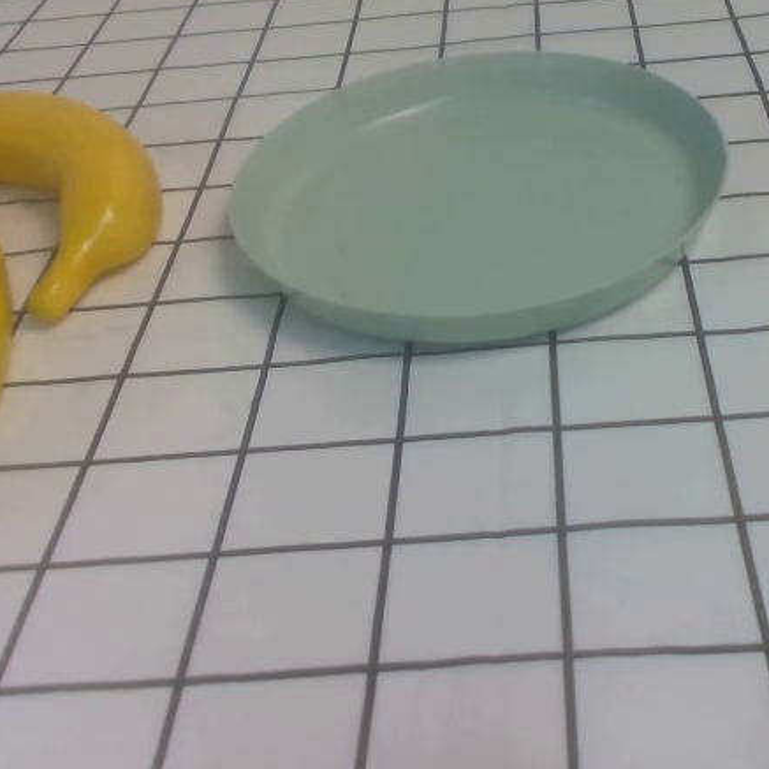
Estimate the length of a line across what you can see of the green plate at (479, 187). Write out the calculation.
Actual size ~ 18.4 cm
Edge pixels: (233, 231), (725, 167)
Size in pixels = sqrt((725 - 233)**2 + (231 - 167)**2) = 496 px
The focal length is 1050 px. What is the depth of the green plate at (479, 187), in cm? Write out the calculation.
Depth = focal length * actual size / size in pixels = 1050 * 18.4 / 496 = 39.0 cm
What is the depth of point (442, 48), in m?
0.552
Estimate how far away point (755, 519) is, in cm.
28.6
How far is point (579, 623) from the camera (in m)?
0.264
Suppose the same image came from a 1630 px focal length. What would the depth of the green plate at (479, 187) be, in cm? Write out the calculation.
Depth = focal length * actual size / size in pixels = 1630 * 18.4 / 496 = 60.5 cm
